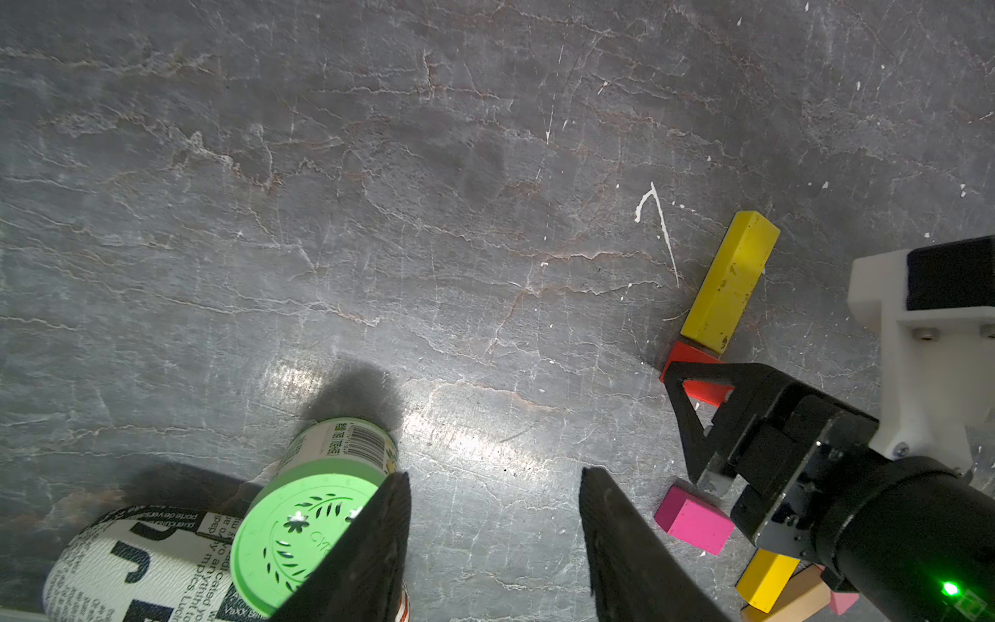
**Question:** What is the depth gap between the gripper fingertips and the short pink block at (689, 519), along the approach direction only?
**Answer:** Approximately 3.8 in.

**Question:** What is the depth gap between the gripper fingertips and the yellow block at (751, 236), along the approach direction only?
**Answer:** Approximately 6.3 in.

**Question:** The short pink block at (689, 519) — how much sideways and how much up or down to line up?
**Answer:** I'd say 5.6 in right and 6.4 in down.

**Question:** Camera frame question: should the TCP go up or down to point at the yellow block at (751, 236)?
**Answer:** Up, in the image.

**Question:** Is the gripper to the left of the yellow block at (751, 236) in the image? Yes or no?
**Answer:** yes

